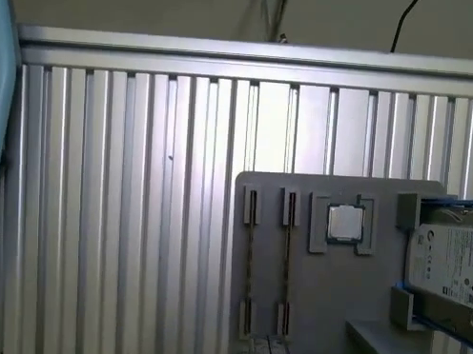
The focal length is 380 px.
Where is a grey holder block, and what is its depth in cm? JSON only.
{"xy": [401, 299], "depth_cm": 35.4}
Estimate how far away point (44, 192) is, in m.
0.368
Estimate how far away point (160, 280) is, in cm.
37.4
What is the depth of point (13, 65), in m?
0.322
